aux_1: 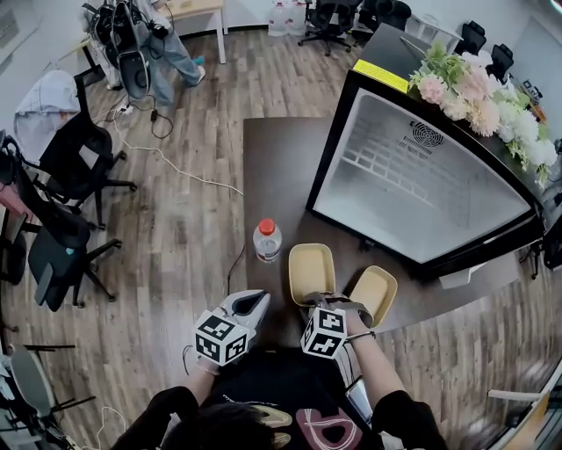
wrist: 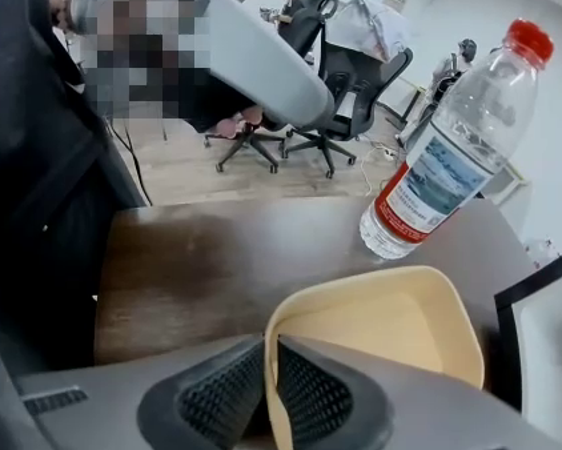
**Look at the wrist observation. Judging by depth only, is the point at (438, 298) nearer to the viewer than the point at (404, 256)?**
Yes.

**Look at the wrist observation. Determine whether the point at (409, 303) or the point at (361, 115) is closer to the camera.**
point at (409, 303)

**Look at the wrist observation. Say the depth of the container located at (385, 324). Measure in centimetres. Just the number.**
14.5

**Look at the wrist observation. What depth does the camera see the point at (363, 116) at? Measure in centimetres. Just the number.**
123.3

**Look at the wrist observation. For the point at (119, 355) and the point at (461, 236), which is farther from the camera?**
point at (461, 236)

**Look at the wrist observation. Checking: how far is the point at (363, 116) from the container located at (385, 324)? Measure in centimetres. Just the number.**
144.3

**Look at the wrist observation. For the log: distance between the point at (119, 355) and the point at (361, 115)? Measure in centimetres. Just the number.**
153.9

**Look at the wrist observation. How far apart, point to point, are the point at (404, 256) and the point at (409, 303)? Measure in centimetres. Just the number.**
6.2

